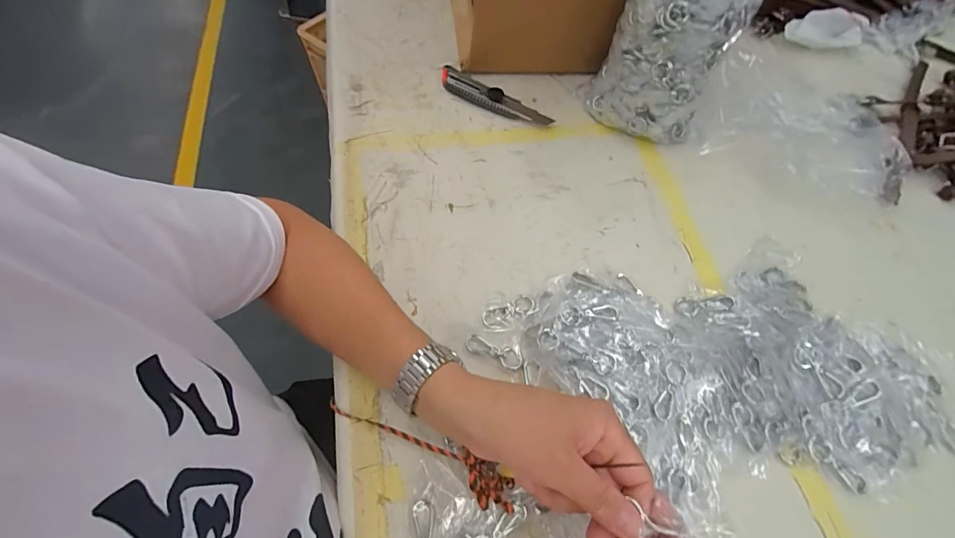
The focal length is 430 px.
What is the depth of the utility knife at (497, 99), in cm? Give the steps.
Edges: (441, 71), (553, 123)
Real span across the view ≈ 16.5 cm
Span in the image = sqrt((553 - 441)^2 + (123 - 71)^2) = 123 px
Distance = focal length * real span / span in the image = 430 * 16.5 / 123 = 57.7 cm
